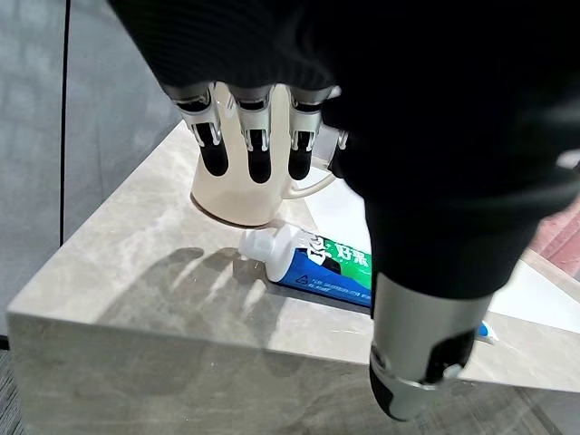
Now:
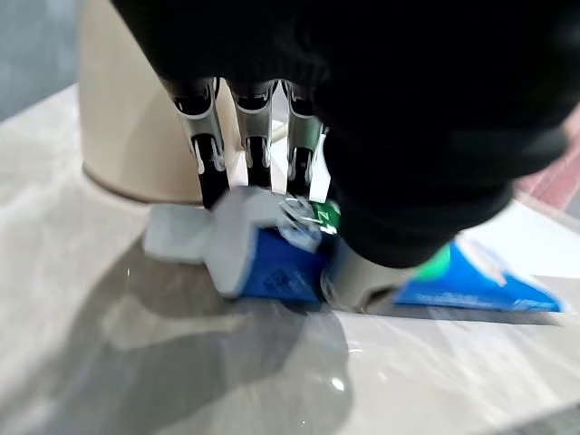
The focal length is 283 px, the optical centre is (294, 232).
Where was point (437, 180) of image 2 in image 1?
on the gripper
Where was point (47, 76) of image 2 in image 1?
[135, 112]
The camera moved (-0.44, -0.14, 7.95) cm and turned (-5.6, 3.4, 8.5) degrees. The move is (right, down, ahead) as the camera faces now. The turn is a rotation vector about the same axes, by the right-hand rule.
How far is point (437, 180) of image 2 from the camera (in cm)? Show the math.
Same point in image 1: it moves with the camera, so can't triangulate
Depth by eye ≈ 6.0 cm
